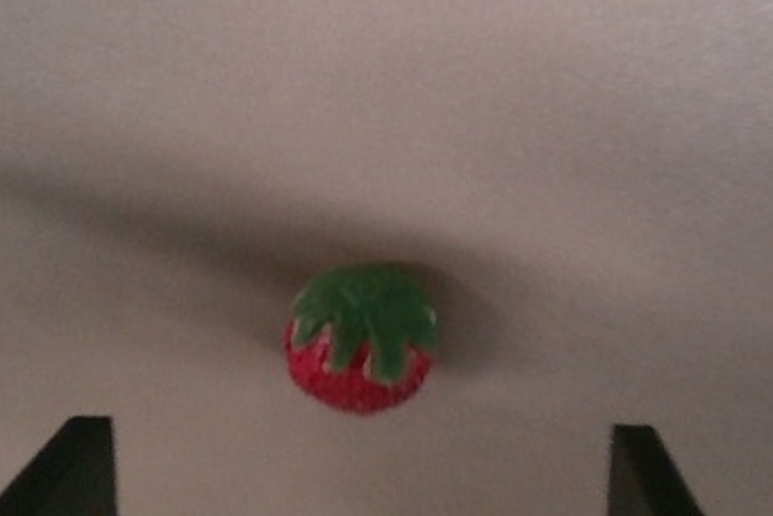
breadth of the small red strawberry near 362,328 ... 0.031 meters
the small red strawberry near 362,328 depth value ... 0.180 meters
